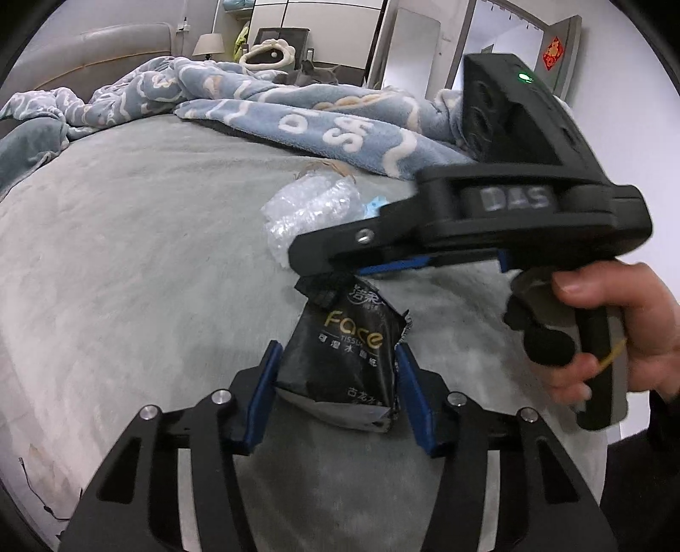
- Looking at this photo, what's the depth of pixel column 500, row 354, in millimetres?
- about 147 millimetres
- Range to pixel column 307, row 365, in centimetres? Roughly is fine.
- about 10 centimetres
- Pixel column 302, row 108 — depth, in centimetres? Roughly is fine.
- about 34 centimetres
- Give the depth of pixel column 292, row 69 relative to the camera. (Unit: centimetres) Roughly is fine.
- about 141 centimetres
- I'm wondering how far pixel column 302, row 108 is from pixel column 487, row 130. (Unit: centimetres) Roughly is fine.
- about 32 centimetres
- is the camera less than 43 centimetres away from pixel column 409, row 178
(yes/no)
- yes
